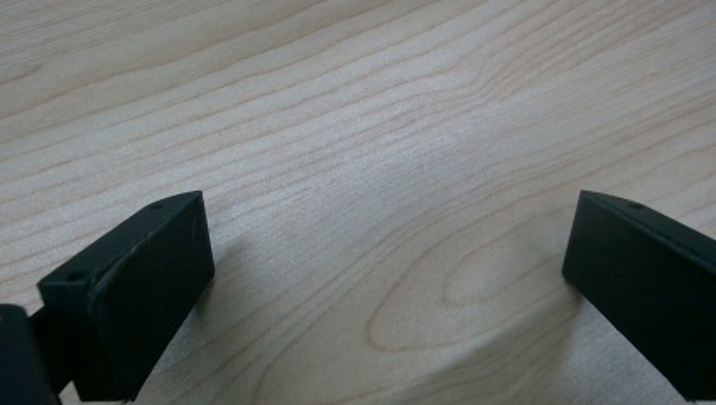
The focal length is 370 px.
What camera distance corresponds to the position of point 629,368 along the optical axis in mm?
81

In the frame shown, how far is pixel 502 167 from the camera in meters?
0.10

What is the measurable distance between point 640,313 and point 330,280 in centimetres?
6.2

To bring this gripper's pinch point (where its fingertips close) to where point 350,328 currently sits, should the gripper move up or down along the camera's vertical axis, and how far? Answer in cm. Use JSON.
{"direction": "down", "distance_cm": 2.2}

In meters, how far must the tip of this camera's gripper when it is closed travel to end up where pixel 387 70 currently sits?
0.05

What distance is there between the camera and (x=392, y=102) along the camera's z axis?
0.359ft

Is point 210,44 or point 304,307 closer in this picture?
point 304,307

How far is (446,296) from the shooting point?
86 mm

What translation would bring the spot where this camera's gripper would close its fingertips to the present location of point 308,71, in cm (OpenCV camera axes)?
(-2.6, -4.7, 0.1)

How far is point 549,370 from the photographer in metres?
0.08

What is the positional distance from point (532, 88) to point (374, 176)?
0.06 m

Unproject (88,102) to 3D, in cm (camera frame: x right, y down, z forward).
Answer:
(-7.9, -2.9, 10.7)

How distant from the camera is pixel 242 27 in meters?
0.12

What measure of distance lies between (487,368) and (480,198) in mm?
42

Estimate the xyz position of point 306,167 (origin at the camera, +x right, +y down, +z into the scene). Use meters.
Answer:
(-0.014, -0.009, 0.100)

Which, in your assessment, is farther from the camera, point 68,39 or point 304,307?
point 68,39

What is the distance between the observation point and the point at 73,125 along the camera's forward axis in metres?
0.10

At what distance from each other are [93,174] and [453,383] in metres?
0.10

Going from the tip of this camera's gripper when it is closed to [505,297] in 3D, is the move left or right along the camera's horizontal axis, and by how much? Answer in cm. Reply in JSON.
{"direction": "right", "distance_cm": 2.5}

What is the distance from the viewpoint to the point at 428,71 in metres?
0.11

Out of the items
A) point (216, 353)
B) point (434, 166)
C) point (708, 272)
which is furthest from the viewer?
point (434, 166)

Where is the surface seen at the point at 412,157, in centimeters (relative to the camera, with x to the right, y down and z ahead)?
(1.6, -1.2, 10.2)

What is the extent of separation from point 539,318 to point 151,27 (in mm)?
142

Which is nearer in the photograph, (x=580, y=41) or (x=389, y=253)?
(x=389, y=253)

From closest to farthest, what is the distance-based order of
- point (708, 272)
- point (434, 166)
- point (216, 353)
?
point (708, 272)
point (216, 353)
point (434, 166)

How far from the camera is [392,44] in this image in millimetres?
118

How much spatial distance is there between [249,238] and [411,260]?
41mm
